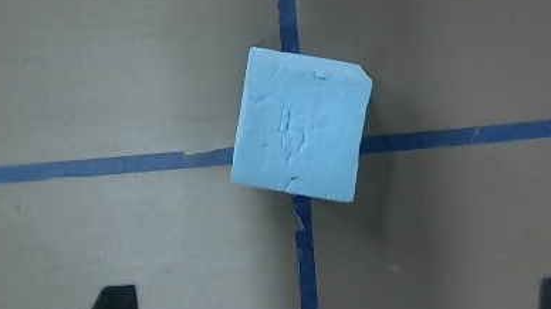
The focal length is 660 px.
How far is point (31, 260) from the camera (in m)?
0.369
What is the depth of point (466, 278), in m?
0.366
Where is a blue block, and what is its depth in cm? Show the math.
Pixel: (303, 101)
Endpoints: (290, 193), (312, 58)
Size in the image = √((312 - 290)² + (193 - 58)²) = 137 px
True size ≈ 6.3 cm
Distance = focal length · true size / size in the image = 660 · 6.3 / 137 = 30.4 cm
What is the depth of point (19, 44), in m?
0.353
